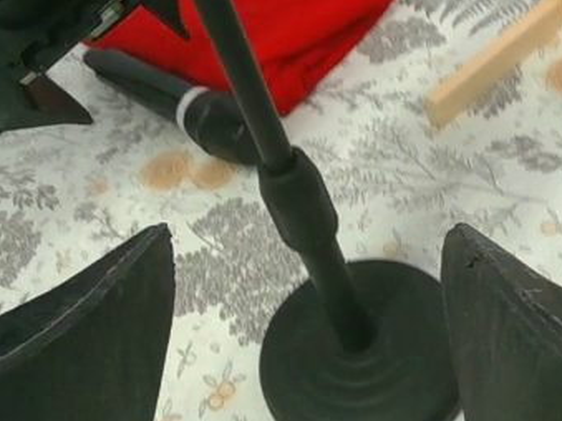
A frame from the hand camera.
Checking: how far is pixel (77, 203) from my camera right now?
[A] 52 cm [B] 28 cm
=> A
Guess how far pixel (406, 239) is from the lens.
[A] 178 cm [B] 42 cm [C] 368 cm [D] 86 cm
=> B
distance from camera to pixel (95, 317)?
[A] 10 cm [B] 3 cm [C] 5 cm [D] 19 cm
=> A
